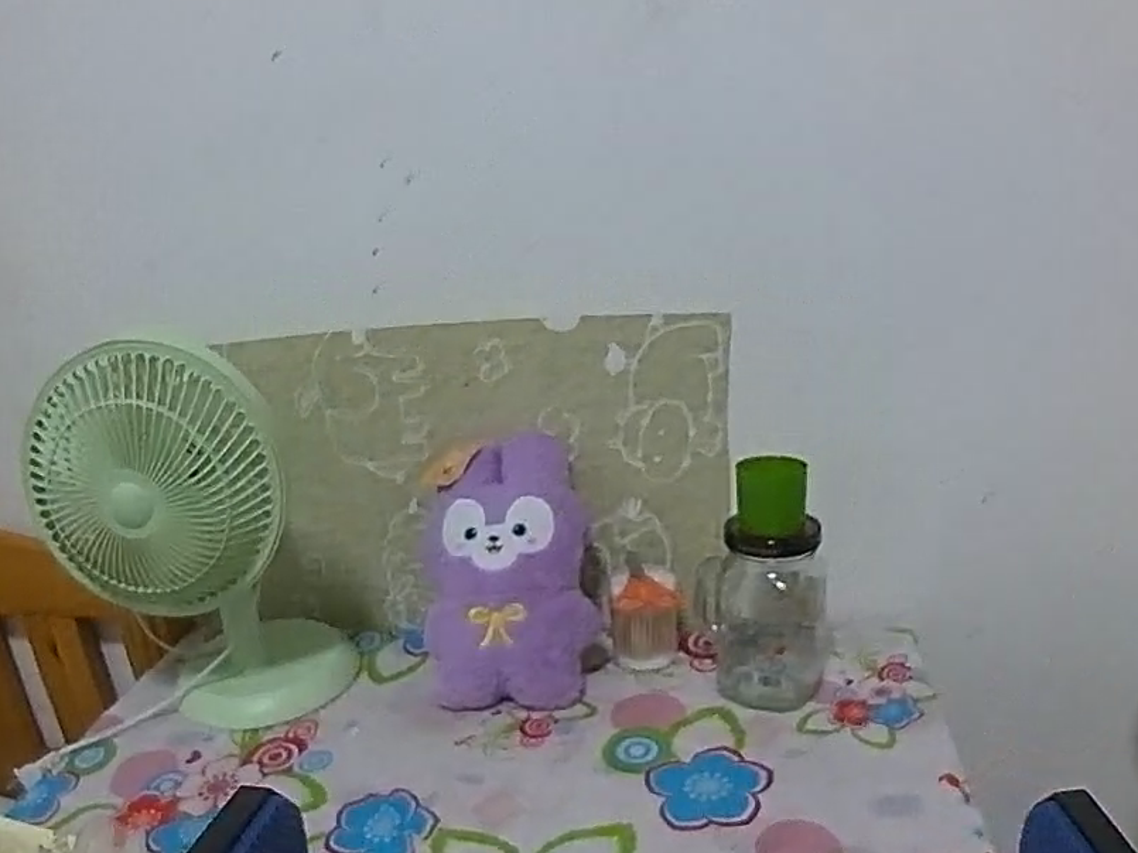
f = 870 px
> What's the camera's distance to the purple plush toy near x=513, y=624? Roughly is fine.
66cm
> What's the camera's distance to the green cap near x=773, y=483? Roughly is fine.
61cm
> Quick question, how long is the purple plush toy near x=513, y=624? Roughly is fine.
22cm
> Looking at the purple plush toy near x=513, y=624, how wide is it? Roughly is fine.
12cm
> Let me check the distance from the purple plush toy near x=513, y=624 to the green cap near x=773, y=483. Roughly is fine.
22cm
